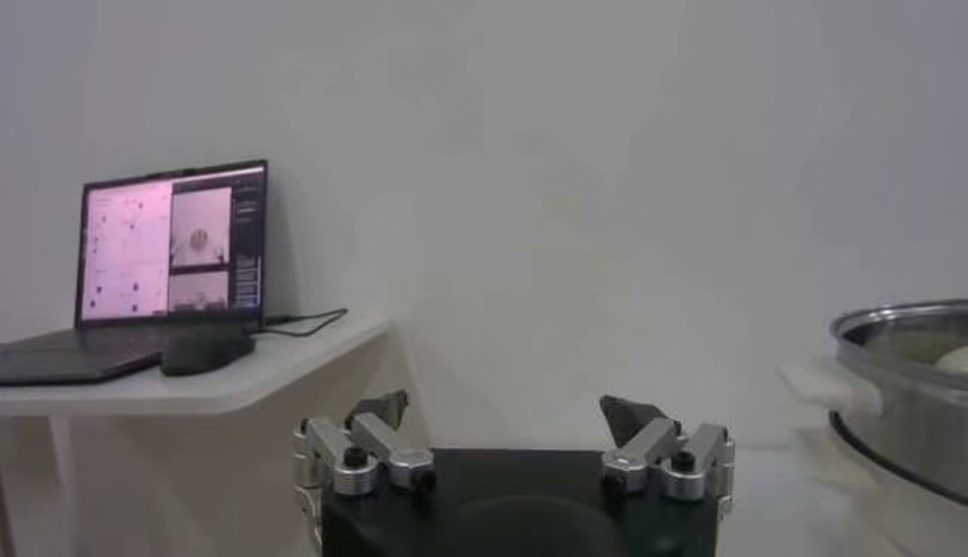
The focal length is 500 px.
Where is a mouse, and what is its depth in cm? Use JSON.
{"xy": [200, 353], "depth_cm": 50.3}
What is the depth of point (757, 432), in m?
0.643
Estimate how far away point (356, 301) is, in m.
0.765
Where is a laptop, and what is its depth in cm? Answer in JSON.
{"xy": [173, 224], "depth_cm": 79.1}
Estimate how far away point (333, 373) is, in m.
0.779
